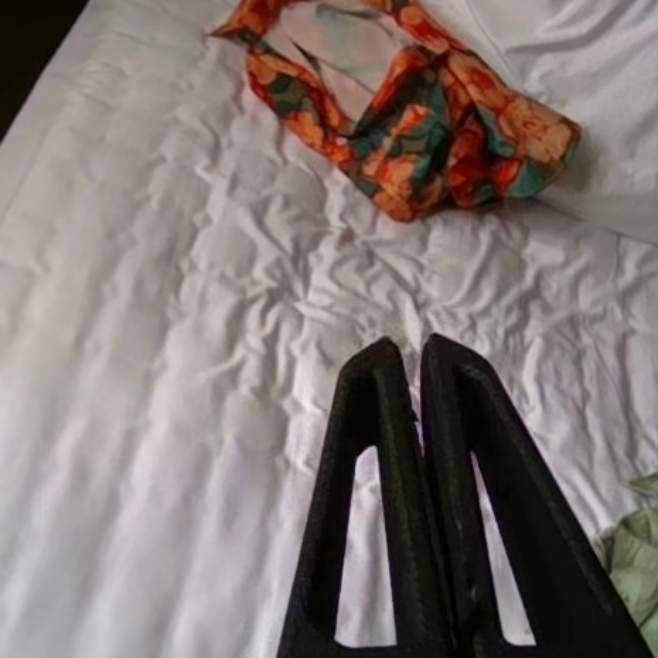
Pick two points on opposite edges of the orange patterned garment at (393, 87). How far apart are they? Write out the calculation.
Physical size ≈ 19.6 cm
Edge pixels: (334, 160), (442, 30)
Apparent size = √((442 - 334)² + (160 - 30)²) = 169 px
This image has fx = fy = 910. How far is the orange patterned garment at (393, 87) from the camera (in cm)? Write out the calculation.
Depth = focal length × physical size / apparent size = 910 × 19.6 / 169 = 105.5 cm
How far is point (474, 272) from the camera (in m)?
1.034
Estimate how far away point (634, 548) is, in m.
0.825
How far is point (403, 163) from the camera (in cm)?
101.7
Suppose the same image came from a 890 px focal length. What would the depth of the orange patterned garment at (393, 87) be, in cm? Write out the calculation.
Depth = focal length × physical size / apparent size = 890 × 19.6 / 169 = 103.2 cm
